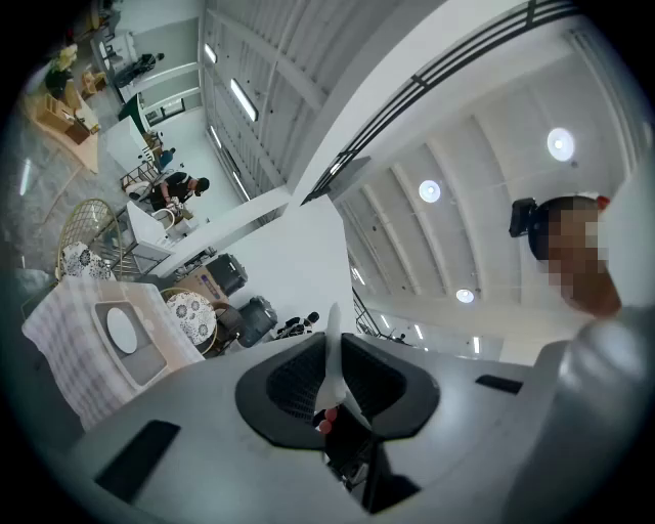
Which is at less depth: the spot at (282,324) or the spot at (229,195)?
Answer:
The spot at (282,324).
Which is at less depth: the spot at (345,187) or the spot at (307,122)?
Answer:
The spot at (307,122).
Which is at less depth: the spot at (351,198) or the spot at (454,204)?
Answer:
The spot at (454,204).
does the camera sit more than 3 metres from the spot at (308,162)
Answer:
No.
